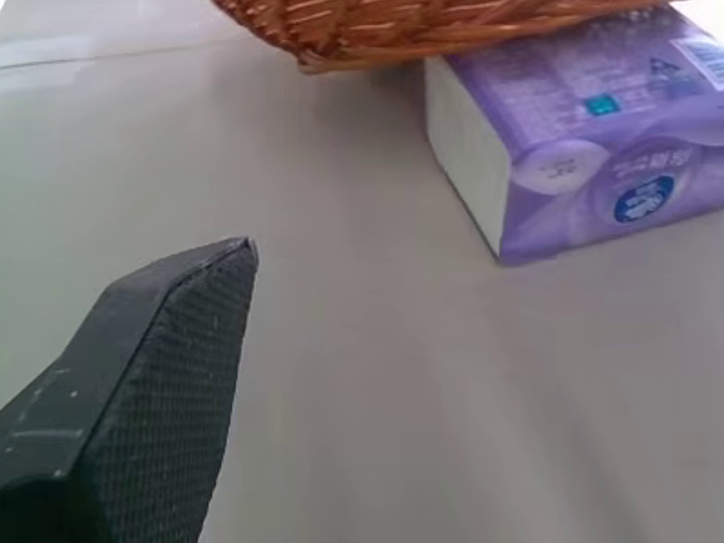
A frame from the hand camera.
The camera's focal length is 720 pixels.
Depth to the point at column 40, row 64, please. Approximately 43.2 cm.
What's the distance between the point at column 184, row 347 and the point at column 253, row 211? It comes to 22.9 cm.
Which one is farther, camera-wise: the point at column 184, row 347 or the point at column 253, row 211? The point at column 253, row 211 is the more distant one.
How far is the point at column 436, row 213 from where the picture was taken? Looks like 29.2 cm.
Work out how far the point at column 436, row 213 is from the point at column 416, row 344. Just about 7.0 cm.
